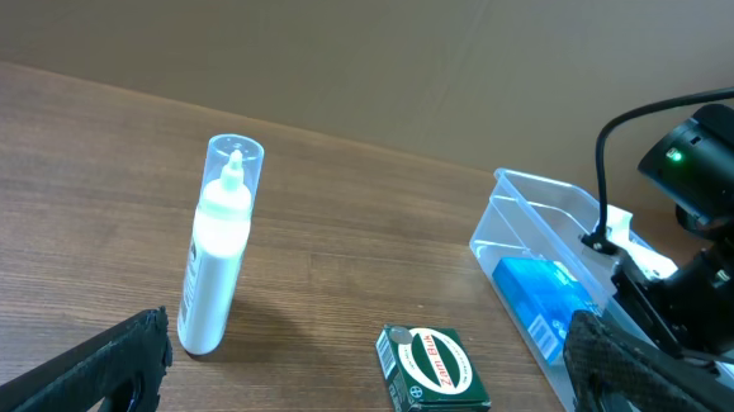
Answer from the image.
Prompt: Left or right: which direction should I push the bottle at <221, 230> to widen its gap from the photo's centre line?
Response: Left.

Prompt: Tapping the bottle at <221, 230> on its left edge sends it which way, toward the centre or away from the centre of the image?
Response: Toward the centre.

